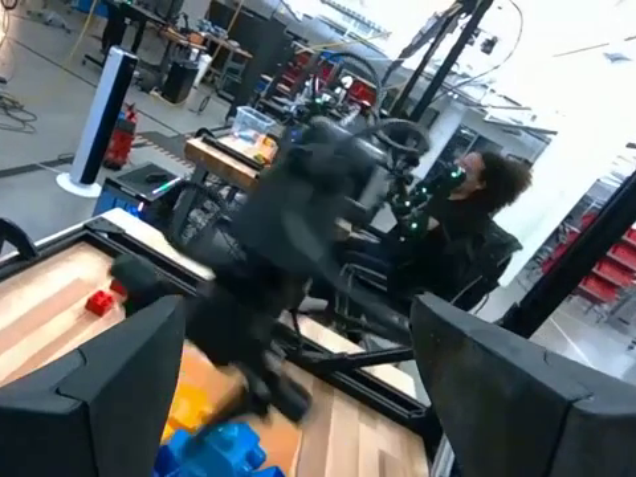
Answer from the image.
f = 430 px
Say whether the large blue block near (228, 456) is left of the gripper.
Yes
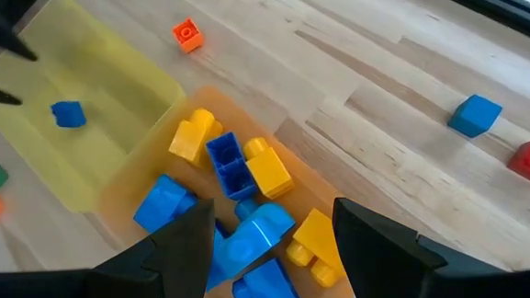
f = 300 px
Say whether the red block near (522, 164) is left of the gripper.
No
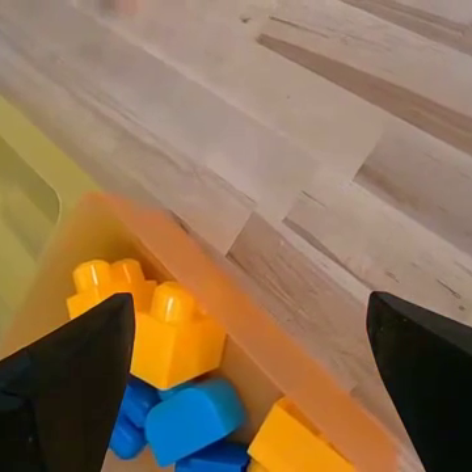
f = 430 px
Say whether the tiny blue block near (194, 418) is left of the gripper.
Yes
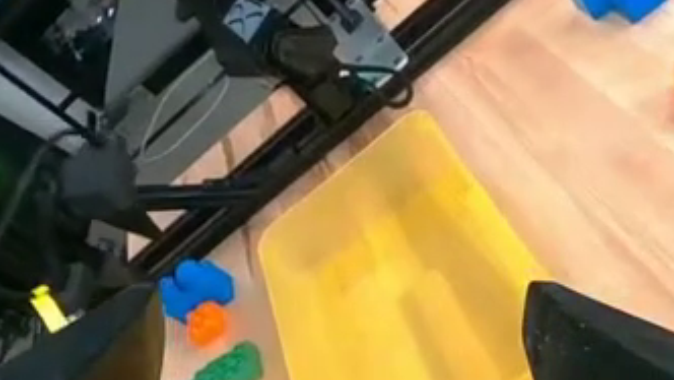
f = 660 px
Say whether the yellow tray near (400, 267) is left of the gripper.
No
